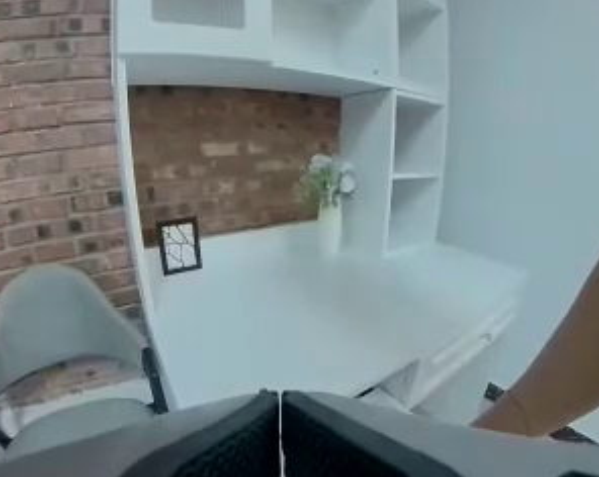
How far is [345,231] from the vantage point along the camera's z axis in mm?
1074

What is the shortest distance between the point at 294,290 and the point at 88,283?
1.819 ft

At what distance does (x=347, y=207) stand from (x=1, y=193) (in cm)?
102.9

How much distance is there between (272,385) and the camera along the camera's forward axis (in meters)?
0.418

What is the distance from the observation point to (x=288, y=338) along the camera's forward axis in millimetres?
537

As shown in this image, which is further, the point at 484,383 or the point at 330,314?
the point at 484,383

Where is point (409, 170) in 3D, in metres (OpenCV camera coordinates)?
(0.420, -0.258, 1.134)

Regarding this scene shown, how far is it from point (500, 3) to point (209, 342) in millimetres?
1559

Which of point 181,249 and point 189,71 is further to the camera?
point 181,249

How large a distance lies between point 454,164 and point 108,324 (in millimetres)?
1445

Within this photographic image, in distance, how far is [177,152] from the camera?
0.812 meters

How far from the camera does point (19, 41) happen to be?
50.1 centimetres

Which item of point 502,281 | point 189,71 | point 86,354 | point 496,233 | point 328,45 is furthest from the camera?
point 496,233

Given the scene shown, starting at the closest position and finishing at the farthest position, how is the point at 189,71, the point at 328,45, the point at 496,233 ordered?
the point at 189,71 → the point at 328,45 → the point at 496,233

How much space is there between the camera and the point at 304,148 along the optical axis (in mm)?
1051

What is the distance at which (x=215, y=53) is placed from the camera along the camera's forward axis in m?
0.509

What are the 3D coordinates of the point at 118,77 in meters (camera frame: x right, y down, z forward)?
(-0.307, -0.282, 0.444)

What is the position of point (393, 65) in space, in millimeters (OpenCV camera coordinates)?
(272, -492, 801)

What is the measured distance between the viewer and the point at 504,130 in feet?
3.564

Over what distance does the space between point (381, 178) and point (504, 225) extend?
0.663 meters

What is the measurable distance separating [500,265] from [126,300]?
118.0cm

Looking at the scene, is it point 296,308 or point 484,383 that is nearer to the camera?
point 296,308

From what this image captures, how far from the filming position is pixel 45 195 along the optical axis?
63.7 cm
